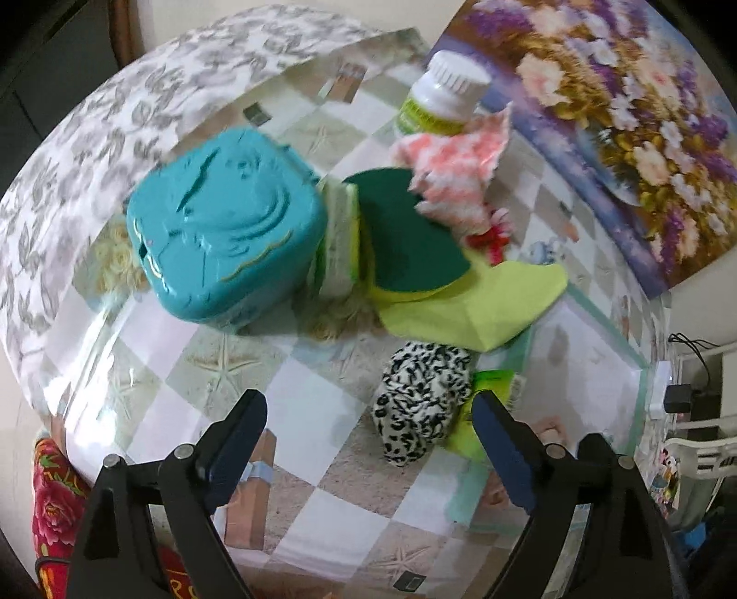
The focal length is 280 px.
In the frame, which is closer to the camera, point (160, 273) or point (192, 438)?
point (160, 273)

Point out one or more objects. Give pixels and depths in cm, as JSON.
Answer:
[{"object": "desk", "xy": [295, 406], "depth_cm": 17.0}, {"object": "green packet", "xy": [490, 383], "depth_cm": 17.6}, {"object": "lime cloth", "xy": [483, 304], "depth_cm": 21.4}, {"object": "teal box", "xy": [221, 226], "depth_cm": 9.3}, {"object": "leopard-print roll", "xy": [421, 401], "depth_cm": 16.0}]

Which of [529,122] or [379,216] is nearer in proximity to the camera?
[379,216]

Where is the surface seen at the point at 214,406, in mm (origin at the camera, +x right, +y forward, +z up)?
(-98, 156, -58)

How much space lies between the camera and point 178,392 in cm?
15.0

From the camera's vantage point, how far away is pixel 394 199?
182 millimetres

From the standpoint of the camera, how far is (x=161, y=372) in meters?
0.149

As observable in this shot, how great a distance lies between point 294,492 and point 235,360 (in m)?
0.096

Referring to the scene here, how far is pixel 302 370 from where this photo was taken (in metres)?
0.176

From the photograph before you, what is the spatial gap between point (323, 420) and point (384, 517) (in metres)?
0.087

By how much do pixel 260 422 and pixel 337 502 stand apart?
0.348ft

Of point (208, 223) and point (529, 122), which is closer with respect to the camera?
point (208, 223)

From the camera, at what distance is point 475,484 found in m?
0.169

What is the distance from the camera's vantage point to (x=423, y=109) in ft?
0.602

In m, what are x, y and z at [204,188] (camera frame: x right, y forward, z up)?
(-0.066, 0.093, 0.052)

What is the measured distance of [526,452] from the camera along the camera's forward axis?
6.7 cm

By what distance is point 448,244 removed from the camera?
0.611 feet

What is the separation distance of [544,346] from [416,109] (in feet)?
0.794
